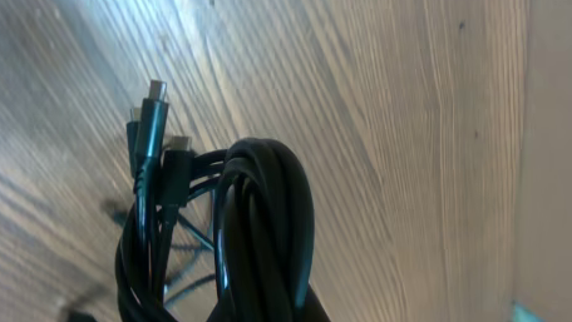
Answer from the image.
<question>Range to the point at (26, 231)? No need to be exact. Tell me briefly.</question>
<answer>Seen from the camera, the point at (26, 231) lies at a depth of 297 millimetres.</answer>
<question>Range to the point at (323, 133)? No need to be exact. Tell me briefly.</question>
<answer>Seen from the camera, the point at (323, 133) lies at a depth of 404 millimetres.</answer>
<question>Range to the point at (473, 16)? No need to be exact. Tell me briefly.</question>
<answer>Seen from the camera, the point at (473, 16) lies at a depth of 444 millimetres.</answer>
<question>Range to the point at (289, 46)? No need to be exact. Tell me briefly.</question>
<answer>Seen from the camera, the point at (289, 46) lies at a depth of 344 millimetres.</answer>
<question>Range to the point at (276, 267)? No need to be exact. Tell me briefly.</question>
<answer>Seen from the camera, the point at (276, 267) lies at a depth of 83 millimetres.</answer>
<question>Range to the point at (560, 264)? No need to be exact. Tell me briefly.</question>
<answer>Seen from the camera, the point at (560, 264) lies at a depth of 691 millimetres.</answer>
